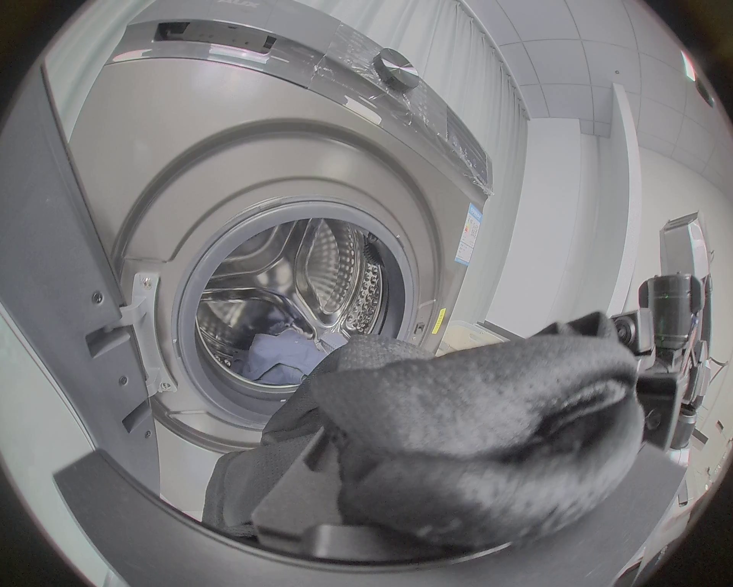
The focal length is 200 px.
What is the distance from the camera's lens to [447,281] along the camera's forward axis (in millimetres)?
349

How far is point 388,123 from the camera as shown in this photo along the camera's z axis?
176 mm

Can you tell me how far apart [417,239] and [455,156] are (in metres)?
0.14

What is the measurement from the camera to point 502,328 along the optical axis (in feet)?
6.88

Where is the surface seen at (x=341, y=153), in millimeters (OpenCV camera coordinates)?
(-25, -142, 176)

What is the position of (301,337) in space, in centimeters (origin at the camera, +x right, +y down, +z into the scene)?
(-17.6, 12.0, 51.6)

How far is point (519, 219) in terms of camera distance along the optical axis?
1940 millimetres

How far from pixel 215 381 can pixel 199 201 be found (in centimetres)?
20.6

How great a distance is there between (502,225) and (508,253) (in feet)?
1.61

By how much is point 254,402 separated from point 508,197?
2494 millimetres

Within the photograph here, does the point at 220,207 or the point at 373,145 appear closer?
the point at 220,207

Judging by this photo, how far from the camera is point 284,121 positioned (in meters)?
0.13

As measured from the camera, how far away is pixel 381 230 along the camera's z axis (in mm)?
229

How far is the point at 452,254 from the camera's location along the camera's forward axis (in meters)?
0.33

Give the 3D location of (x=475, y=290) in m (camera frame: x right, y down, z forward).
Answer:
(1.072, -0.026, 1.805)

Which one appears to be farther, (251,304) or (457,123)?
(251,304)

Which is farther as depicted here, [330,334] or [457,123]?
[330,334]

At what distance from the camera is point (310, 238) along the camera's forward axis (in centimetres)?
47.6

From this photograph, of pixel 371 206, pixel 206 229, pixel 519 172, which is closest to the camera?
pixel 206 229

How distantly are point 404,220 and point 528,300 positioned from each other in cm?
245.6

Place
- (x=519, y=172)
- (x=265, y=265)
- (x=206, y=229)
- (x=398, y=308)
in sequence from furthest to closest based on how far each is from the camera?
(x=519, y=172)
(x=265, y=265)
(x=398, y=308)
(x=206, y=229)

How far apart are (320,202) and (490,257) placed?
6.771ft

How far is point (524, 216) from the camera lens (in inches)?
74.41
